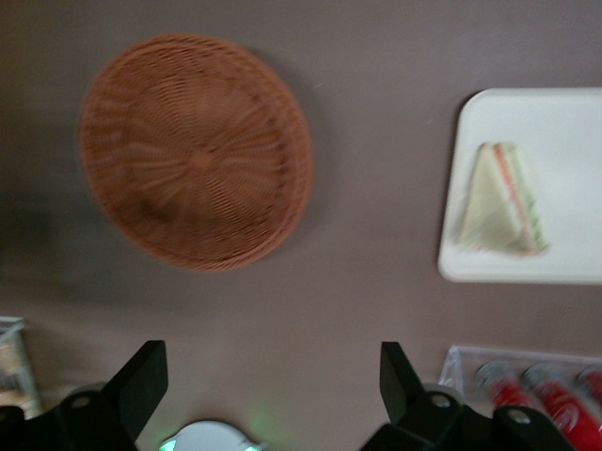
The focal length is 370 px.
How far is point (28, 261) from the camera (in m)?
0.580
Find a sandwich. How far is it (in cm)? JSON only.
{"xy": [499, 202], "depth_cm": 49.5}
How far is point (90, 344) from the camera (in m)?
0.638
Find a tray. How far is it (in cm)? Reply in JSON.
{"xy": [564, 122], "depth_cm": 45.6}
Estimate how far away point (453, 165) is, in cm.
48.2
